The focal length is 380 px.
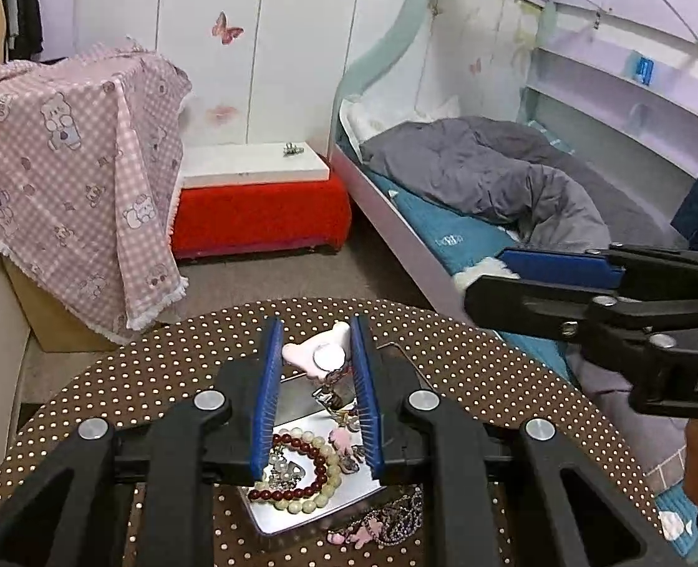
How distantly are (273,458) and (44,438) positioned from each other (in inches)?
7.31

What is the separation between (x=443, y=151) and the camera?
135.4 centimetres

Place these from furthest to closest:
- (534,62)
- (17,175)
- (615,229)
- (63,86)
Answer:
(534,62) > (615,229) > (17,175) > (63,86)

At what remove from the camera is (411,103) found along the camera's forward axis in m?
1.651

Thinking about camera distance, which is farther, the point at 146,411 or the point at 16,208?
the point at 16,208

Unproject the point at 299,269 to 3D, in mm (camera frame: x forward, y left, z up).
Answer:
(1534, 199, 55)

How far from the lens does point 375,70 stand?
58.30 inches

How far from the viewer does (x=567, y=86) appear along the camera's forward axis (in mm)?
1576

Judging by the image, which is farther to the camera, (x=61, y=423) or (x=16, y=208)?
(x=16, y=208)

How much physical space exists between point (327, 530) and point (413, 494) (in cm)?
7.0

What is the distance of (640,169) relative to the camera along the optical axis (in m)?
1.329

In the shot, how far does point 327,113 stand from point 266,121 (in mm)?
274

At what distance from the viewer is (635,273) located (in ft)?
0.454

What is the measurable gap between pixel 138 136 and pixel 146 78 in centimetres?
32.1

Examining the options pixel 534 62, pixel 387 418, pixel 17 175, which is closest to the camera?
pixel 387 418

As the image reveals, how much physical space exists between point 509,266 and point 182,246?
1356 millimetres

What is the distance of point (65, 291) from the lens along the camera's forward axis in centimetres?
81.1

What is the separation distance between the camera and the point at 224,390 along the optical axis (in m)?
0.089

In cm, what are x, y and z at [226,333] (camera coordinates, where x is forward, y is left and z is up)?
(34.7, 11.4, -4.9)

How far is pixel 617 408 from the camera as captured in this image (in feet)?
1.868

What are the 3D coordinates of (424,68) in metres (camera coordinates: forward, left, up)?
(1.565, -0.371, 0.982)

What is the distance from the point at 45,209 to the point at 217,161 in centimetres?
74.6

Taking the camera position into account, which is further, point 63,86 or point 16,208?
point 16,208
